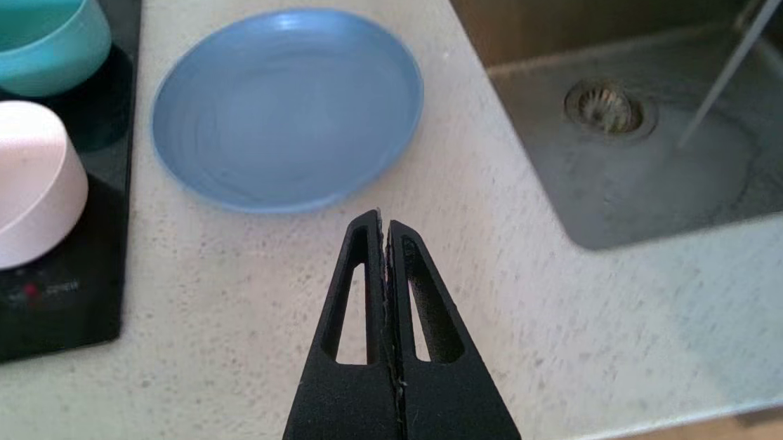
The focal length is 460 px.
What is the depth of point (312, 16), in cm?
37.9
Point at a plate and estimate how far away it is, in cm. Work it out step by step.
Pixel: (286, 107)
Edge pixels: (152, 110), (421, 110)
Size in pixels = 421 − 152 = 269 px
True size ≈ 19.6 cm
Distance = focal length × true size ÷ size in pixels = 460 × 19.6 ÷ 269 = 33.5 cm
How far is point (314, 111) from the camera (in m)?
0.352
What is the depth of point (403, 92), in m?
0.340
